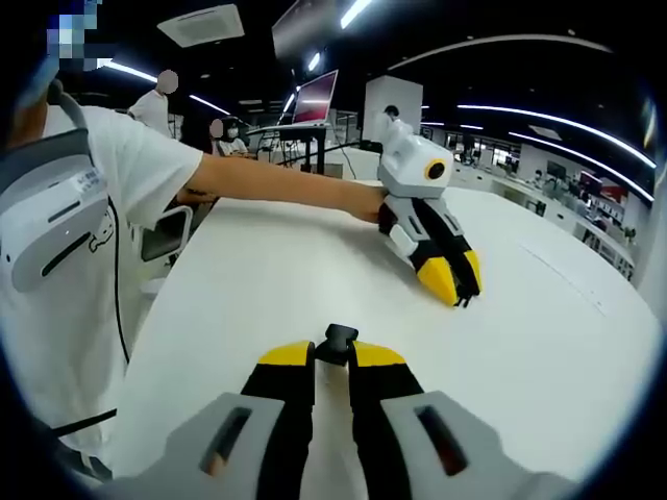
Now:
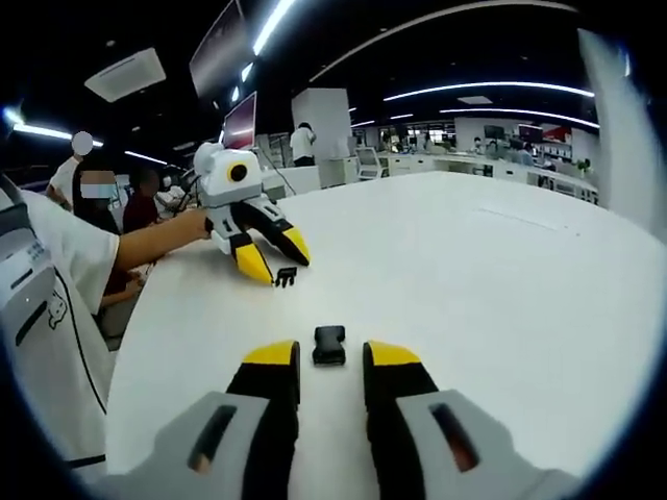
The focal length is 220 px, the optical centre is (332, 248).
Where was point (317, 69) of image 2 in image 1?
[398, 59]
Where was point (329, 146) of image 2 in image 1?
hidden
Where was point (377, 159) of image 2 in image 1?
hidden
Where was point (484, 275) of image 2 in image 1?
[507, 311]
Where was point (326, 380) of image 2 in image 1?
hidden
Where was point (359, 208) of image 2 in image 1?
hidden
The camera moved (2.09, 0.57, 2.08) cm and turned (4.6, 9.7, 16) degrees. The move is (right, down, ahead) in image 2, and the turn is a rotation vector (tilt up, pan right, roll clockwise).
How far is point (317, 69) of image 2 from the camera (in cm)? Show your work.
Same point in image 1: (398, 59)
Lens distortion: too large to triangulate
Depth ~ 327.5 cm
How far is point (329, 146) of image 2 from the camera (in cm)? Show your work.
Same point in image 1: hidden, so can't triangulate
Depth ~ 460.7 cm
